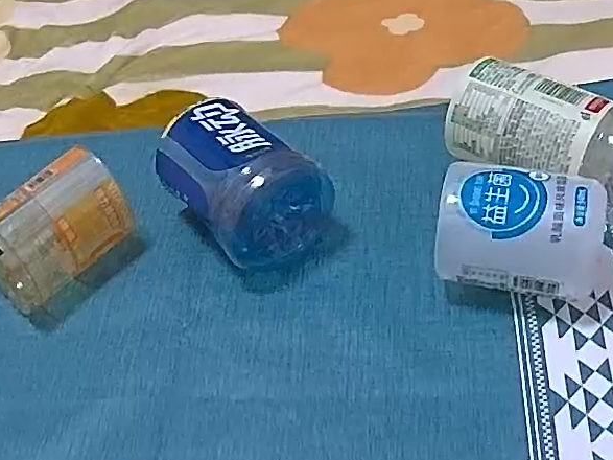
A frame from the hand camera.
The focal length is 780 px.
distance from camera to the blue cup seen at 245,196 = 35.9 centimetres.
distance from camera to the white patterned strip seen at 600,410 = 33.8 centimetres.
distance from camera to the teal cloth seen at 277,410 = 35.0 centimetres.
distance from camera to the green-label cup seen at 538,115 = 38.6 centimetres.
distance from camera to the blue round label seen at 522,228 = 34.1 centimetres.
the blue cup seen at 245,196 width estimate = 6.0 centimetres.
